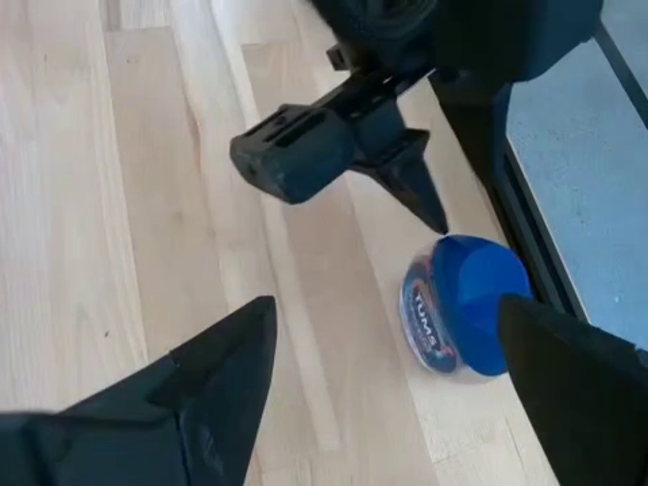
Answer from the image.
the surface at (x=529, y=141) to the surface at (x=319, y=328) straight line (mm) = 1243
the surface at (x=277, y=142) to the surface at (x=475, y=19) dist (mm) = 81
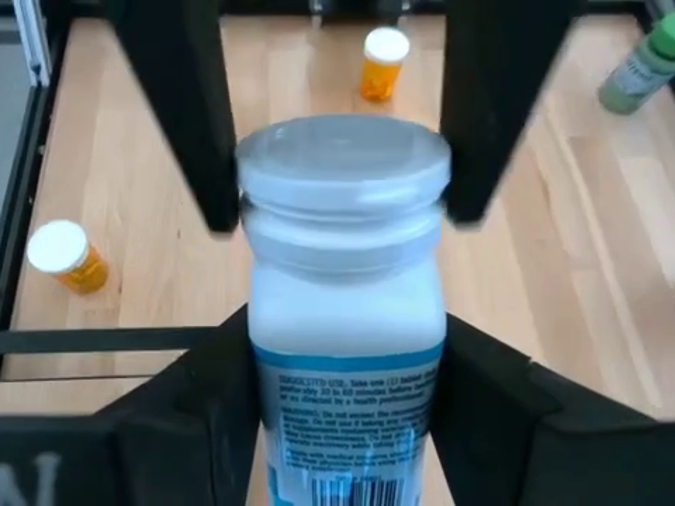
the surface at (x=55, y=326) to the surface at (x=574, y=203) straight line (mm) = 525
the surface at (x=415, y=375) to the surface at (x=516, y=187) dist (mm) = 458
